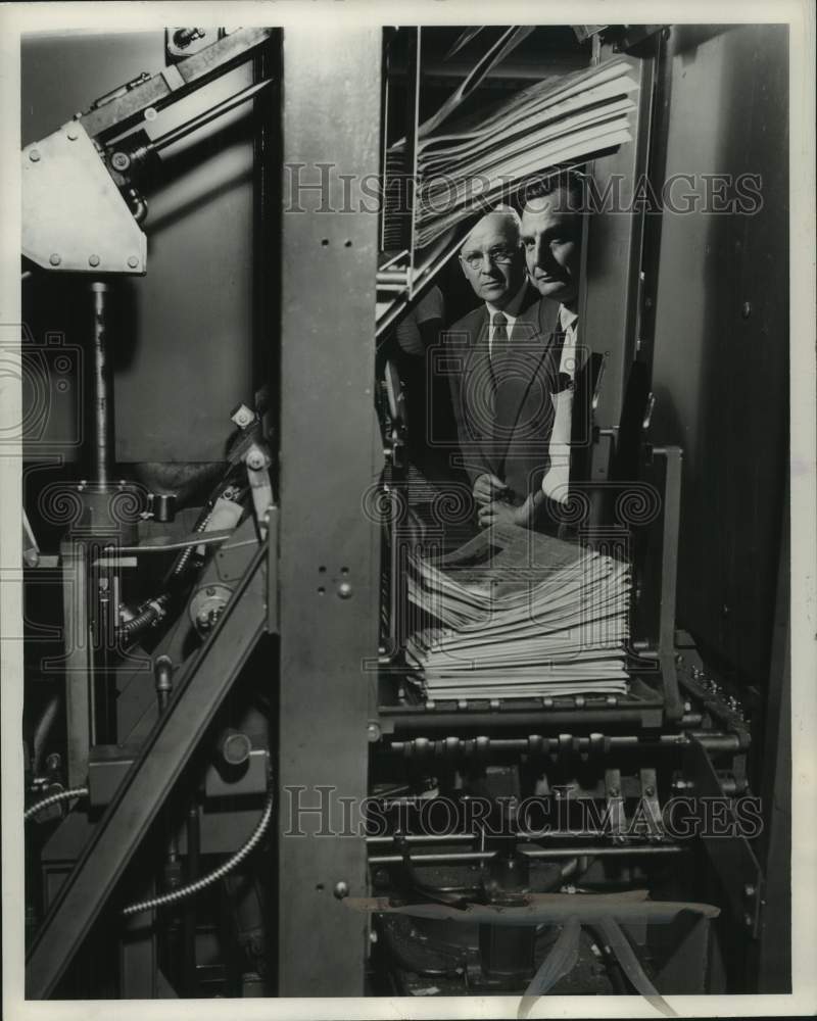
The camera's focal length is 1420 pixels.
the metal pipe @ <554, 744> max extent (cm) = 67
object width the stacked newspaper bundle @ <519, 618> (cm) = 42
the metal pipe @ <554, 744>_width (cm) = 2
